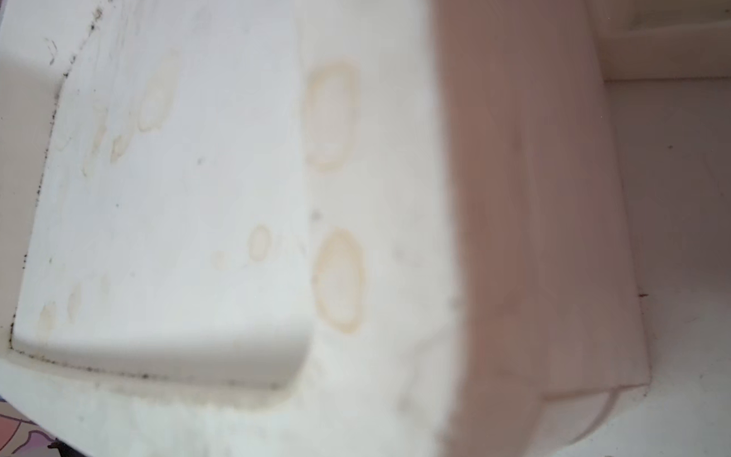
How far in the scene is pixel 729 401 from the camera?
8.36 inches

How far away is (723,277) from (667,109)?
93mm

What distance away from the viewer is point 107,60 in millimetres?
168

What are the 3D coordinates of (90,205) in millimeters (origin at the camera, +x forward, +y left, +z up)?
(135, 112, 9)

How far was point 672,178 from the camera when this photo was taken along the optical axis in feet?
0.822

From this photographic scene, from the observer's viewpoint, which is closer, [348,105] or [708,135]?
[348,105]

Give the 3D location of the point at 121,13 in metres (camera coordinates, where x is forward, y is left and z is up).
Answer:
(0.165, 0.115, 0.095)

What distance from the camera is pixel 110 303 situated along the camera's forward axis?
0.322 ft

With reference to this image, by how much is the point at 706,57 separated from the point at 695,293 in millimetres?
112

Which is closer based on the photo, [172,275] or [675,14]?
[172,275]

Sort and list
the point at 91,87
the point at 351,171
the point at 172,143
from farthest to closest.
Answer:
the point at 91,87
the point at 172,143
the point at 351,171

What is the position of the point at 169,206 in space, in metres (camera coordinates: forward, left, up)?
(0.085, 0.048, 0.005)

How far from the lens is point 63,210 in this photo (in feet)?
0.558

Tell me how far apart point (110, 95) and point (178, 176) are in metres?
0.110

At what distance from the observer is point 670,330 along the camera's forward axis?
231 mm

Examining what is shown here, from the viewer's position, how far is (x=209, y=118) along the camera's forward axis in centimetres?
8.0

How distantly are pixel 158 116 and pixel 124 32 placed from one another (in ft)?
0.293

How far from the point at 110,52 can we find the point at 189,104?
123 mm

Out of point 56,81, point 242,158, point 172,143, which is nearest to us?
point 242,158

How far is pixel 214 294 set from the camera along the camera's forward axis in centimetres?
6.8

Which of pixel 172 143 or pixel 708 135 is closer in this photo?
pixel 172 143

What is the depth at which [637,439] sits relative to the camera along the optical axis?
0.733 feet

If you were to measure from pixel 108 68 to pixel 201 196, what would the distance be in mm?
142
